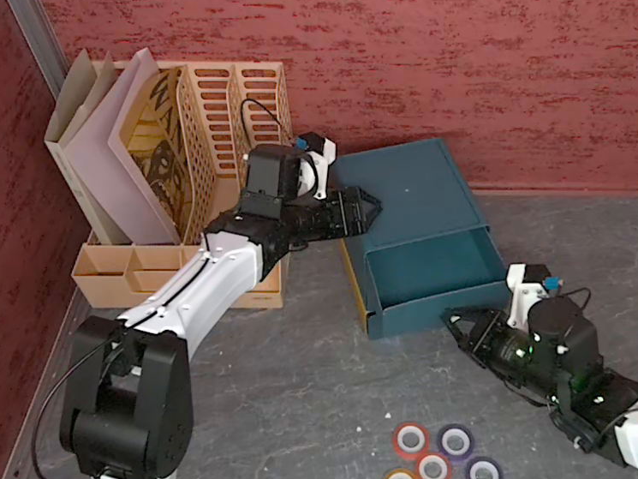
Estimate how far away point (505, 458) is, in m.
0.90
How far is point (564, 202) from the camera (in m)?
1.23
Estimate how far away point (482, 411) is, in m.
0.95
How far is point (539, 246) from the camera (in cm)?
115.5
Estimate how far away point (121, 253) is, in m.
1.02
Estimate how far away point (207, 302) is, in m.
0.59
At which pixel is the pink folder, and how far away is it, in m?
(128, 217), 0.998 m
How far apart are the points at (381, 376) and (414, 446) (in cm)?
13.2
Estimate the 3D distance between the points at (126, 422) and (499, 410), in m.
0.59
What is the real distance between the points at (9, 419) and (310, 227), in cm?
56.9
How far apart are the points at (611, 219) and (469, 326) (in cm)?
53.9
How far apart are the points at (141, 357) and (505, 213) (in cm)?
82.7
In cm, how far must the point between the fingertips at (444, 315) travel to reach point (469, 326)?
4.3
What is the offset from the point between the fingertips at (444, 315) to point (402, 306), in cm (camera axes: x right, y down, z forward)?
-5.7, -1.5, -3.0
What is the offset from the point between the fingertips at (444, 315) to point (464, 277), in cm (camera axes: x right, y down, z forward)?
3.7, -4.9, 8.1
